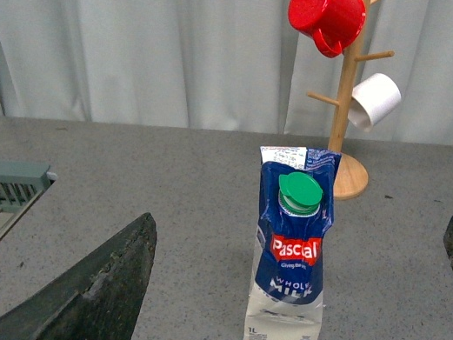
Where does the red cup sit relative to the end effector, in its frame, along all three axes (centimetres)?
5.7 right, then 2.0 up, then 34.3 forward

